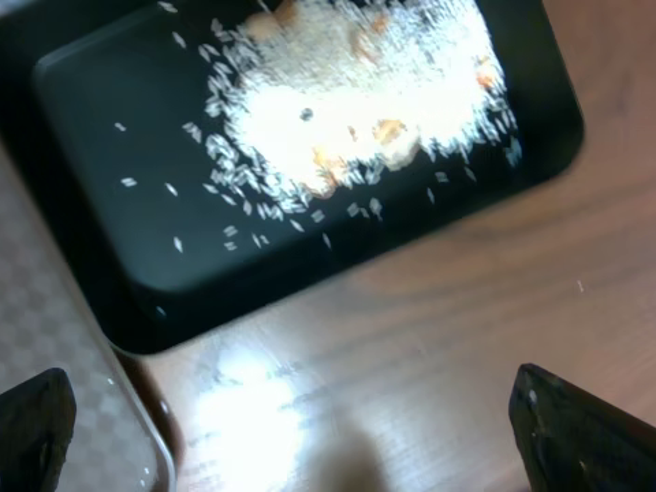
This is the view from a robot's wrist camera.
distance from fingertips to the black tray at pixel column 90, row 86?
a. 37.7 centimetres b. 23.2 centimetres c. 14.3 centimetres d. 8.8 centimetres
b.
